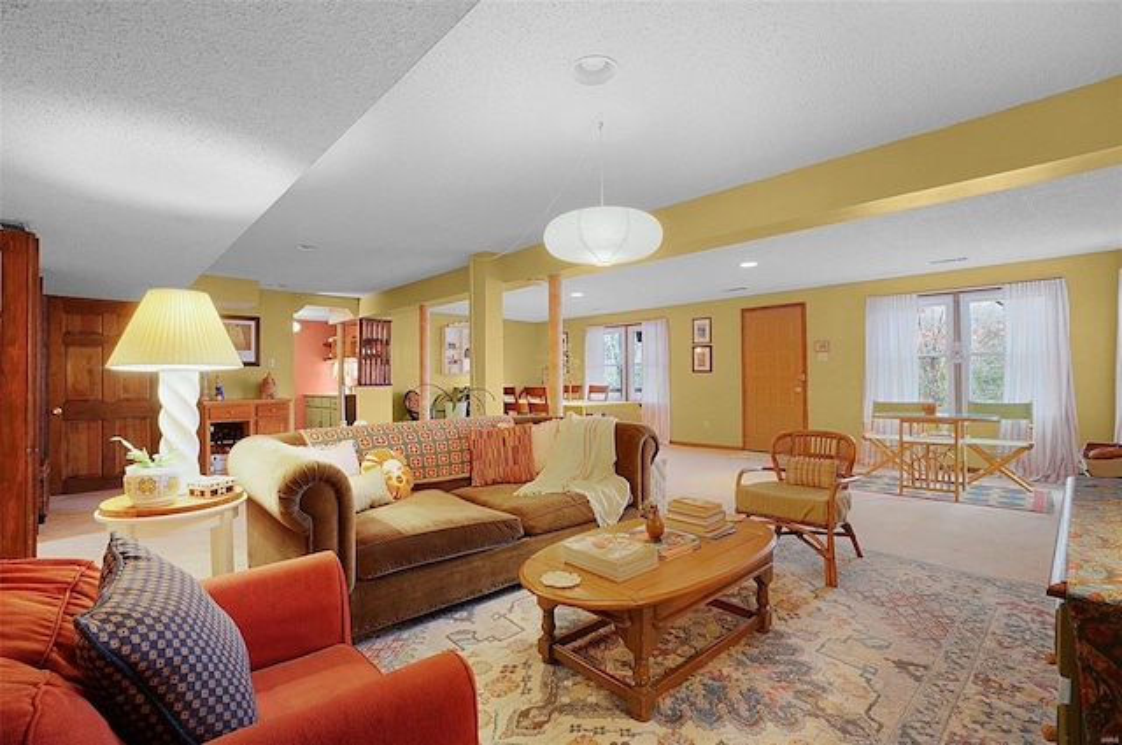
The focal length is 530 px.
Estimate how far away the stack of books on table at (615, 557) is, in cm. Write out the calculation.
Endpoints: (567, 539), (652, 570)
Real size ≈ 33.7 cm
Size in pixels = √((652 − 567)² + (570 − 539)²) = 90 px
Distance = focal length × real size / size in pixels = 530 × 33.7 / 90 = 198.5 cm
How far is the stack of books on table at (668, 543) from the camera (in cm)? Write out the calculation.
Endpoints: (627, 536), (699, 547)
Real size ≈ 30.2 cm
Size in pixels = √((699 − 627)² + (547 − 536)²) = 73 px
Distance = focal length × real size / size in pixels = 530 × 30.2 / 73 = 219.3 cm
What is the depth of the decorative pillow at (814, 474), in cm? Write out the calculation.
Endpoints: (785, 470), (837, 474)
Real size ≈ 31.5 cm
Size in pixels = √((837 − 785)² + (474 − 470)²) = 52 px
Distance = focal length × real size / size in pixels = 530 × 31.5 / 52 = 321.1 cm
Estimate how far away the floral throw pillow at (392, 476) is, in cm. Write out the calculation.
Endpoints: (368, 452), (411, 493)
Real size ≈ 33.7 cm
Size in pixels = √((411 − 368)² + (493 − 452)²) = 59 px
Distance = focal length × real size / size in pixels = 530 × 33.7 / 59 = 302.7 cm
